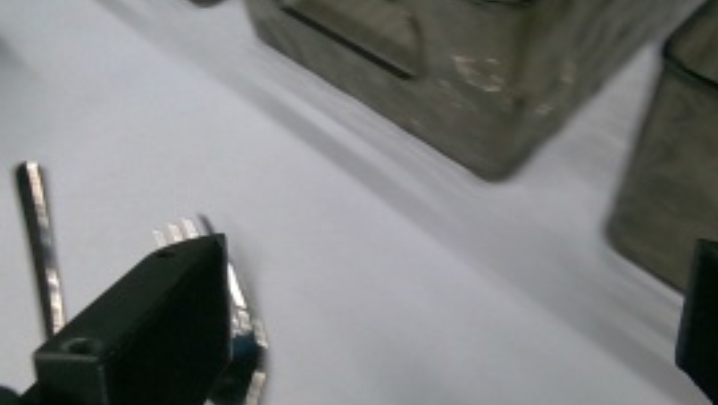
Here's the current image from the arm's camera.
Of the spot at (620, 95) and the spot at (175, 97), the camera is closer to the spot at (620, 95).
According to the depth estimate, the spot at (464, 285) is 19.0 cm from the camera.
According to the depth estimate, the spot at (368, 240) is 20.6 cm from the camera.
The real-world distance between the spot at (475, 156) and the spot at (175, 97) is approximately 14.2 cm.
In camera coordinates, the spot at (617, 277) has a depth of 18.2 cm.
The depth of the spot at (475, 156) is 20.7 cm.
